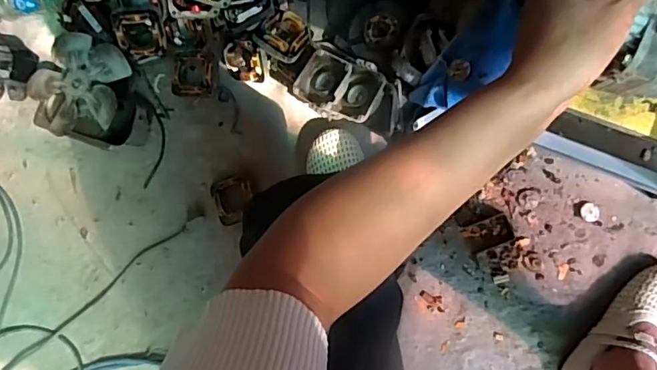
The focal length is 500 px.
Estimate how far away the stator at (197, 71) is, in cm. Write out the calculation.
Edge pixels: (172, 76), (217, 75)
True size ≈ 8.2 cm
Apparent size = √((217 − 172)² + (76 − 75)²) = 45 px
Depth = focal length × true size / apparent size = 500 × 8.2 / 45 = 91.1 cm
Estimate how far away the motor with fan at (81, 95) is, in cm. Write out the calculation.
Edge pixels: (83, 32), (83, 136)
True size ≈ 19.0 cm
Apparent size = 136 − 32 = 104 px
Depth = focal length × true size / apparent size = 500 × 19.0 / 104 = 91.3 cm
